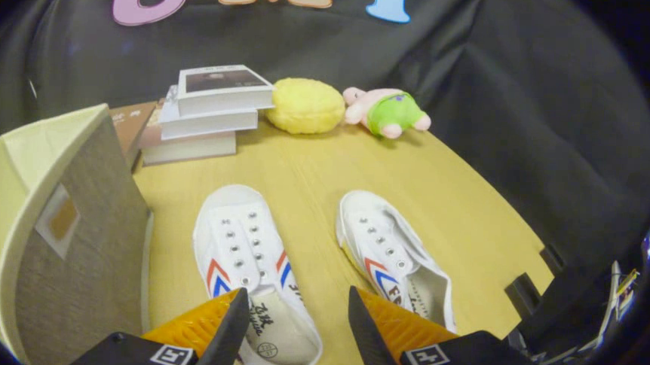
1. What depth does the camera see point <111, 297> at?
Approx. 12 cm
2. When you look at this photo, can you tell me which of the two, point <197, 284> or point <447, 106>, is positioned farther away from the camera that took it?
Point <447, 106>
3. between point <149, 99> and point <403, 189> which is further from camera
Point <149, 99>
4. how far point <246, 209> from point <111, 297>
Approx. 17 cm
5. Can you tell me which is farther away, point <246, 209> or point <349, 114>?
Point <349, 114>
